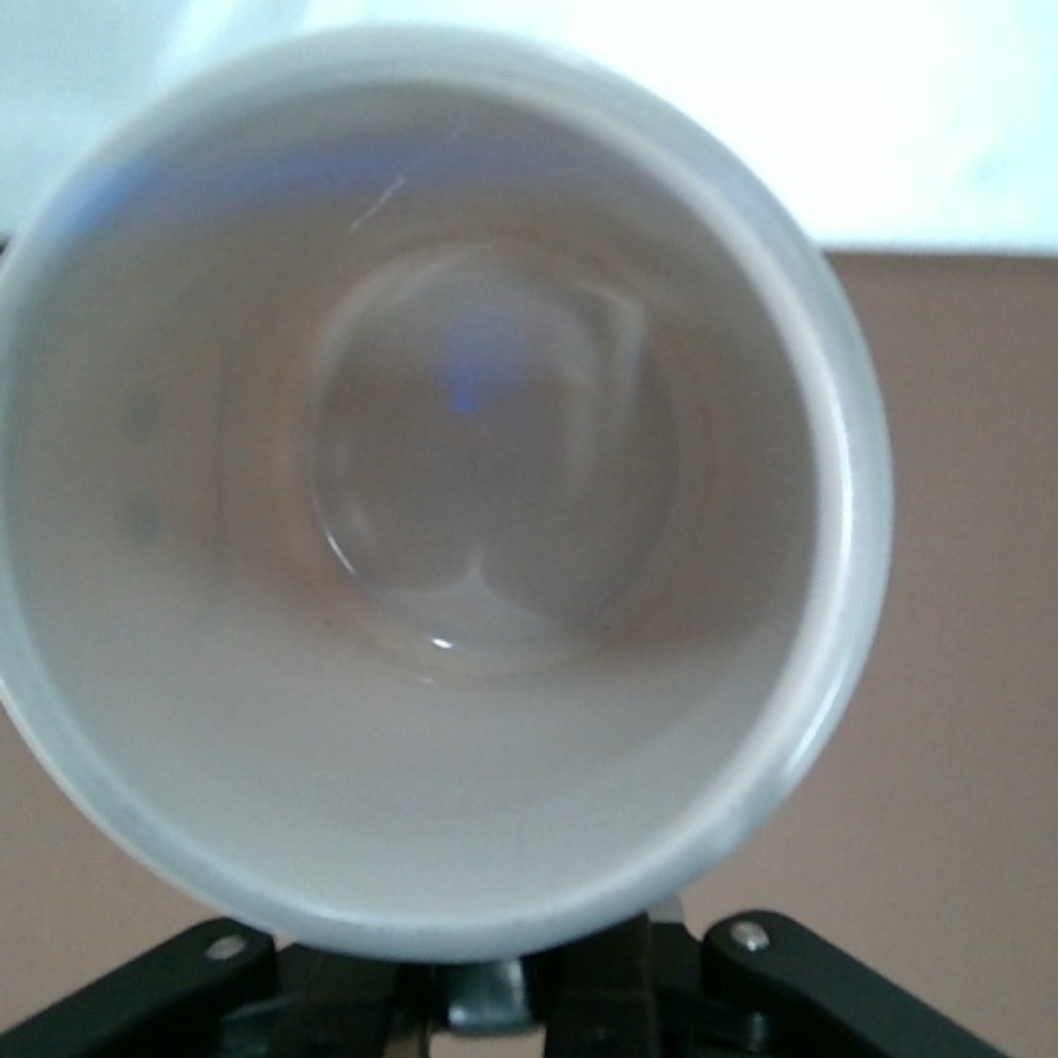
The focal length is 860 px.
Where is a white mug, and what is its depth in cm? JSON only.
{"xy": [419, 490], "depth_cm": 17.2}
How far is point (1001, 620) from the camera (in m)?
0.273
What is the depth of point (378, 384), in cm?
16.7
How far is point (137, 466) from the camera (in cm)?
11.4
